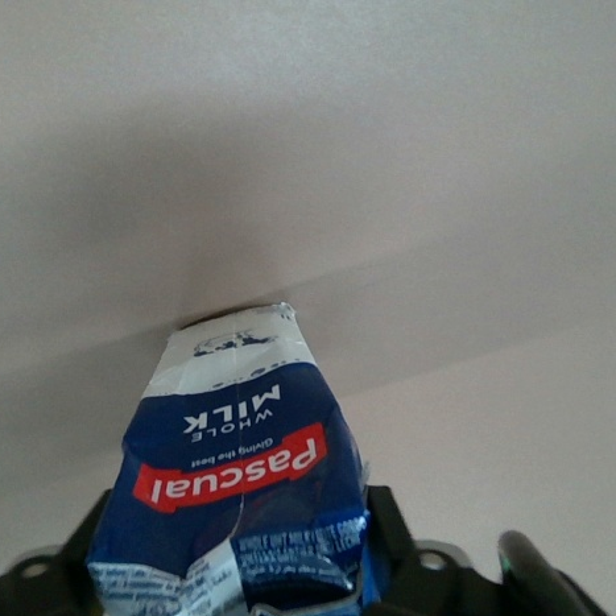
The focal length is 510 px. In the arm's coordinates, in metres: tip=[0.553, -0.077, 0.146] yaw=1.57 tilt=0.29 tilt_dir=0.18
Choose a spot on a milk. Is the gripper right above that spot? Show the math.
Milk: at (236, 486)
Going straight down, the gripper lands at: (245, 324)
Offset right in the picture ≈ -0.002 m
Offset up in the picture ≈ 0.029 m, after correcting for the viewing angle (in raw pixels, the point is below the landing spot)
Picture right, in the arm's axes = (cos(yaw), sin(yaw)) = (cos(1.57), sin(1.57)) = (0.001, 1.000)
Picture up, in the arm's axes = (-sin(yaw), cos(yaw)) = (-1.000, 0.001)
Move = offset right × picture right + offset up × picture up = -0.002 × (0.001, 1.000) + 0.029 × (-1.000, 0.001) = (-0.029, -0.002) m
New position = tip + move = (0.553, -0.077) + (-0.029, -0.002) = (0.524, -0.079) m
Distance to move = √((-0.029)² + (-0.002)²) = 0.029 m
Lined up (within 0.02 m)? 0.029 ≥ 0.02, so no
